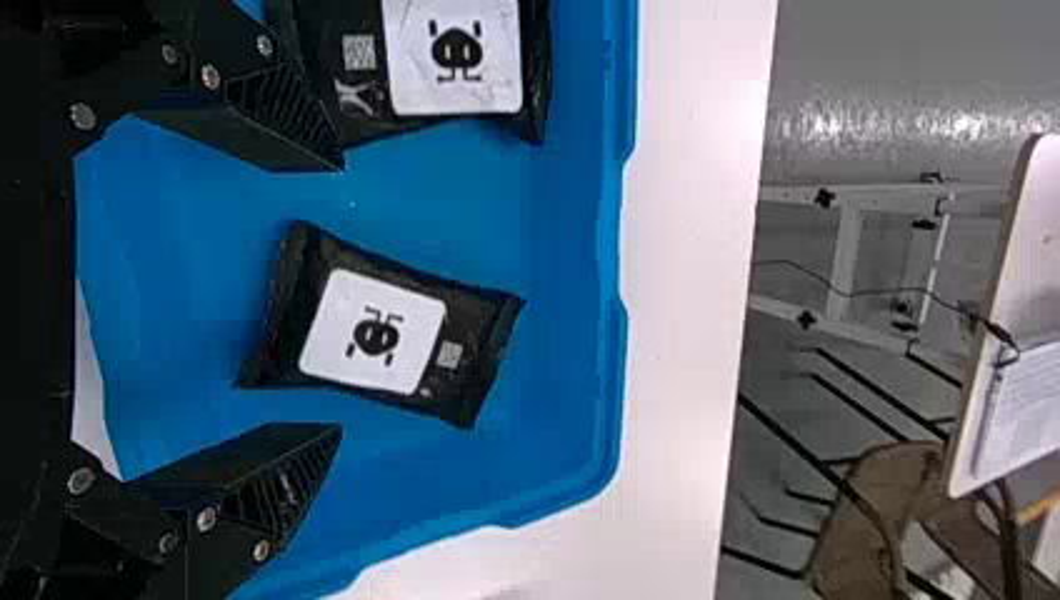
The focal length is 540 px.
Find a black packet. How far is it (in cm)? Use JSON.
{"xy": [383, 331], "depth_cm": 29.8}
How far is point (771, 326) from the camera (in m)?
1.697
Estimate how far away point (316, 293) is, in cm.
27.7
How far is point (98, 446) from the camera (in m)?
0.262
